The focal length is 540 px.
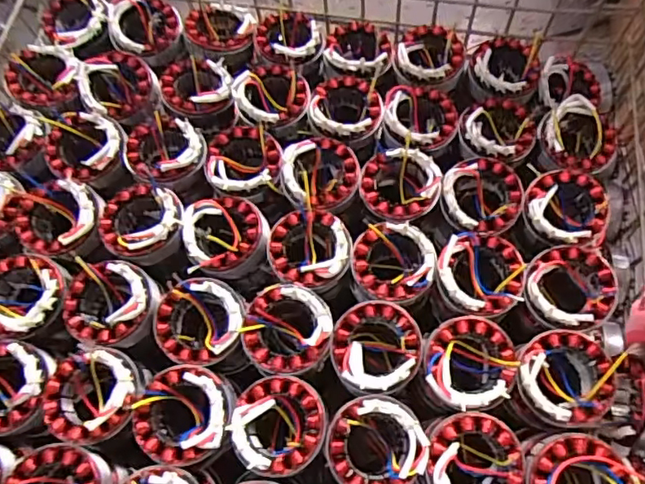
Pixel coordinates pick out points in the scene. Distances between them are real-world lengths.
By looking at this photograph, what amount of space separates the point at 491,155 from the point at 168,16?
0.439 m

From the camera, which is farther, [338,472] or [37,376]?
[37,376]

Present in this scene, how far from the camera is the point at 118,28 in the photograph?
2.237 ft

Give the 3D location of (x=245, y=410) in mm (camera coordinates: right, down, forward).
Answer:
(-70, 154, 501)

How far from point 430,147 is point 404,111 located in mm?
64

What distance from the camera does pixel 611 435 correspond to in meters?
0.487

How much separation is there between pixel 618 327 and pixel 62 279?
59.8 cm

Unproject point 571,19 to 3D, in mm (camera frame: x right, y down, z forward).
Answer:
(315, -282, 660)

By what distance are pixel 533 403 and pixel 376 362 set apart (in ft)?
0.540

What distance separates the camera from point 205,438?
487 millimetres

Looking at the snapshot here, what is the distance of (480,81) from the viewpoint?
626mm

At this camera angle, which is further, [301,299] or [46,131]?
[46,131]

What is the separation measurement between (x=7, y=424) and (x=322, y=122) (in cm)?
42.8

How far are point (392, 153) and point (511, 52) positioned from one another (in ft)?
0.725

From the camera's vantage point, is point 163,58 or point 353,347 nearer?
point 353,347

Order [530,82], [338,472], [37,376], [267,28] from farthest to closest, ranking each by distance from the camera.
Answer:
[267,28]
[530,82]
[37,376]
[338,472]

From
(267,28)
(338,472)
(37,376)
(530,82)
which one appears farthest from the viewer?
(267,28)

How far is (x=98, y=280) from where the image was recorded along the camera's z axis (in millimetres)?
570

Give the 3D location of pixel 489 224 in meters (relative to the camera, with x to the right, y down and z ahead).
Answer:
(0.176, -0.018, 0.557)

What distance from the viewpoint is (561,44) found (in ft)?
2.311

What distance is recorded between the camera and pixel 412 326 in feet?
1.703

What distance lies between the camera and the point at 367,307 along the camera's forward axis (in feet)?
1.714

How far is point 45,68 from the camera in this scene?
69.9cm
